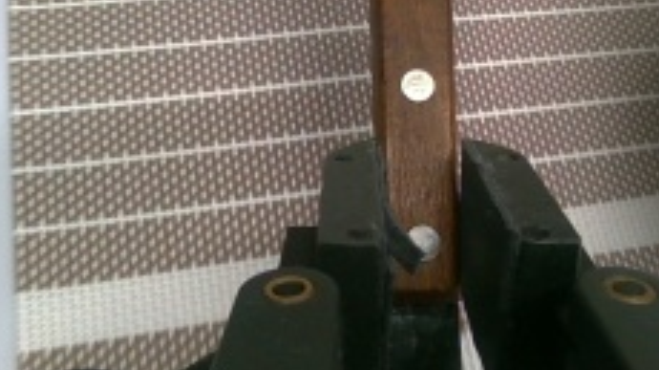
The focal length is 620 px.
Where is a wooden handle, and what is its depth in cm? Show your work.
Pixel: (419, 182)
Opposite edges: (375, 72), (452, 69)
Size in pixels = √((452 − 375)² + (72 − 69)²) = 77 px
True size ≈ 1.2 cm
Depth = focal length × true size ÷ size in pixels = 620 × 1.2 ÷ 77 = 9.7 cm
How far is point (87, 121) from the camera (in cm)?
13.3
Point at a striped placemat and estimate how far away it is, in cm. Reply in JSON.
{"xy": [190, 78], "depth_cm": 13.9}
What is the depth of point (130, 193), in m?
0.13
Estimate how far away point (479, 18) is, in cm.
15.5
